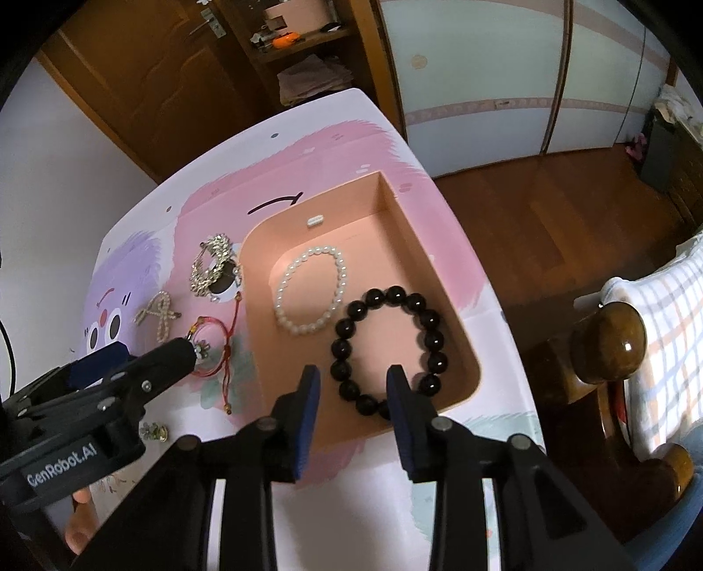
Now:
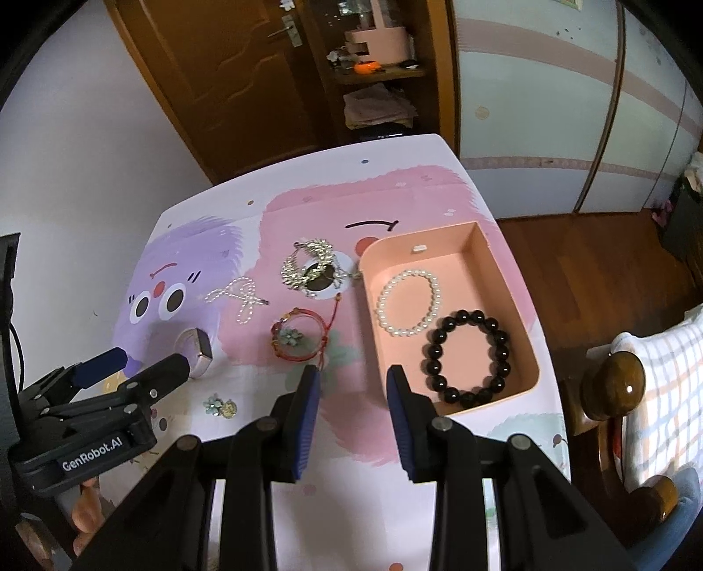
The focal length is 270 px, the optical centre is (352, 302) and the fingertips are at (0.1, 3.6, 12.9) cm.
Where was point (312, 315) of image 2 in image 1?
[216, 323]
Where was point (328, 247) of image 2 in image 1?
[225, 241]
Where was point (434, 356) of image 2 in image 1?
[341, 356]
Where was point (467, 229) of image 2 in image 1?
[371, 183]
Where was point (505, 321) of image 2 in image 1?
[434, 296]
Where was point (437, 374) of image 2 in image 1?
[346, 378]
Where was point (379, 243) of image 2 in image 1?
[262, 225]
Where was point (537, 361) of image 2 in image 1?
[476, 356]
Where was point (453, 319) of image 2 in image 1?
[361, 303]
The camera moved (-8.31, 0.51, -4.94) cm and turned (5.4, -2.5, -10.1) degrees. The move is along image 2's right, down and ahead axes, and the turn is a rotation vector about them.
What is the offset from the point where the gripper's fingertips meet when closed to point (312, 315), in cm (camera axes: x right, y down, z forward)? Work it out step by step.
Match in image 1: (216, 323)
Lens distortion: too large to triangulate
Estimated depth ≈ 29.2 cm
Right of the camera = (x - centre x) × depth / focal length = (312 - 352) × 29.2 / 270 = -4.3 cm
Down from the camera = (y - centre y) × depth / focal length = (315 - 302) × 29.2 / 270 = 1.4 cm
From the fingertips = (right, down, depth) - fingertips = (-4.3, 1.4, 29.2) - (0.1, 3.6, 12.9) = (-4.4, -2.2, 16.3) cm
Between the fingers? no
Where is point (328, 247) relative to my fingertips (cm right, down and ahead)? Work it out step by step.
Match in image 1: (225, 241)
Lens distortion: too large to triangulate
Estimated depth ≈ 33.8 cm
Right of the camera = (x - centre x) × depth / focal length = (328 - 352) × 33.8 / 270 = -3.0 cm
Down from the camera = (y - centre y) × depth / focal length = (247 - 302) × 33.8 / 270 = -6.9 cm
From the fingertips = (right, down, depth) - fingertips = (-3.0, -6.9, 33.8) - (0.1, 3.6, 12.9) = (-3.1, -10.5, 20.9) cm
Between the fingers? no
